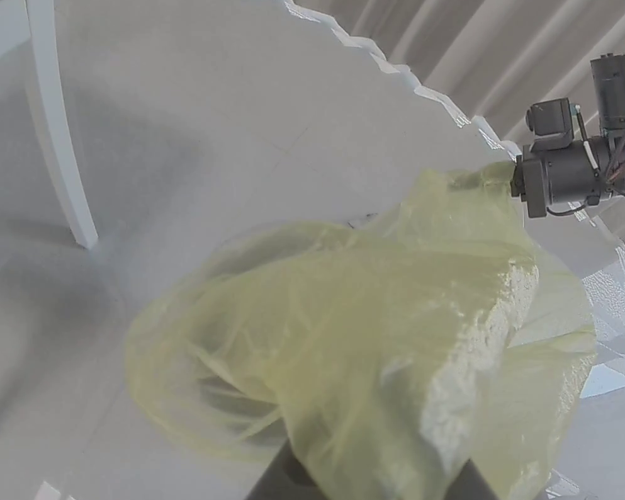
> how far apart the surface at x=92, y=157 and the surface at x=595, y=22
Roughly is fine. Tell me briefly.
Best guess: 1508 mm.
> Estimate how far from the lens the surface at x=87, y=90 is. Roughly is fine. Tell me briefly.
The depth is 584 mm.
> How far is the surface at x=209, y=49 from me, looking through this camera? Roughly is fine. Tell me briefly.
I'd say 786 mm.
> What is the true 3D distance from the surface at x=209, y=49 to the surface at x=87, y=90? Roughly is fine. Tell me briefly.
Roughly 359 mm.
> How far is the surface at x=595, y=22 from me, looking through this camera? Roughly is fine. Tell me briefly.
Somewhere near 673 mm.
